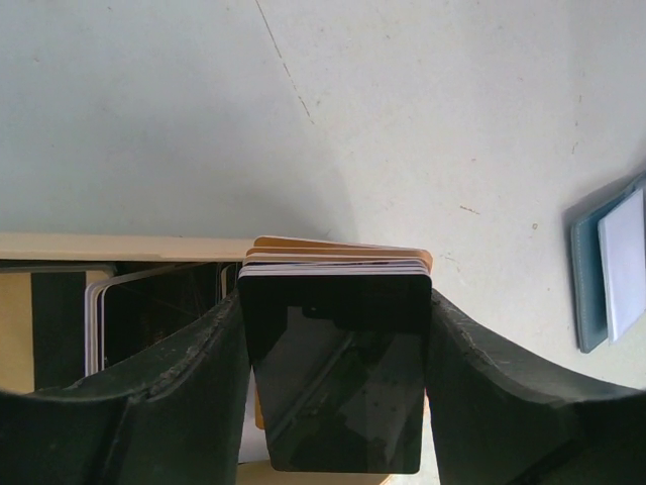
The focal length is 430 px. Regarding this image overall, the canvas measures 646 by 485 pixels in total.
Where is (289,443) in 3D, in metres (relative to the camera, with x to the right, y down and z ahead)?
(-0.011, 0.066, 0.143)

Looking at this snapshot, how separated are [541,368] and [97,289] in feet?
0.36

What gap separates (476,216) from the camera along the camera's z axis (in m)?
0.24

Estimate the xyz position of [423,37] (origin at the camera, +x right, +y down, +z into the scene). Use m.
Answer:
(0.048, -0.097, 0.204)

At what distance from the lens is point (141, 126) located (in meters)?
0.16

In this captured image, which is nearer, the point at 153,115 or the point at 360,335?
the point at 360,335

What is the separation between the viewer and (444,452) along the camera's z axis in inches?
4.18

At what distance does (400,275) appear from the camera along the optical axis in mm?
118

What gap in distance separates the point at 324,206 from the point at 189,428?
12.7 centimetres

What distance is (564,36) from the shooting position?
24.8 centimetres

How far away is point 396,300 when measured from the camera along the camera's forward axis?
12.1 centimetres

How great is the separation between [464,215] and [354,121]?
84 millimetres

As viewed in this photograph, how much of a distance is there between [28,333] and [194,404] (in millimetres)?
67

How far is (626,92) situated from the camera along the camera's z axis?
0.930ft

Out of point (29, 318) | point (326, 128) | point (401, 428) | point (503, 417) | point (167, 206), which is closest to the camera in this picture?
point (503, 417)

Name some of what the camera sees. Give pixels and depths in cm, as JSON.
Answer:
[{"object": "tray", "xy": [13, 248], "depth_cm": 11.6}]

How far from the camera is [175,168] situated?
163 mm

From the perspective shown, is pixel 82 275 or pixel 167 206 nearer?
pixel 82 275
